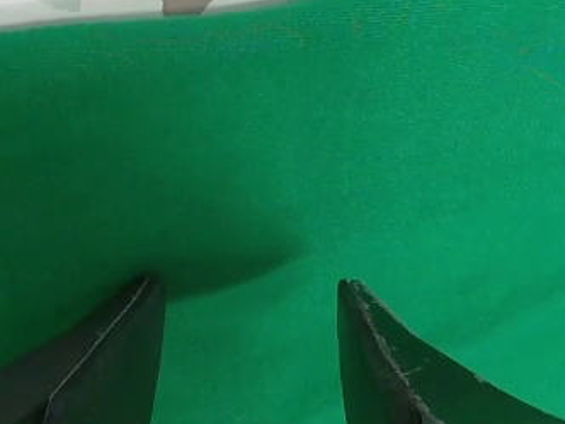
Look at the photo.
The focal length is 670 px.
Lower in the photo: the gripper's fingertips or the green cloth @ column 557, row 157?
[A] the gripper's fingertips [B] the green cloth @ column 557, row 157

A

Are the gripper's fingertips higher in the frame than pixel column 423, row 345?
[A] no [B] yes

B

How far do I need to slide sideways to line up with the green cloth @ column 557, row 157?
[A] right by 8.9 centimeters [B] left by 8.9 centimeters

A

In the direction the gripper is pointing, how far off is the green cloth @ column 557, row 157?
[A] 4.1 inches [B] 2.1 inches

B

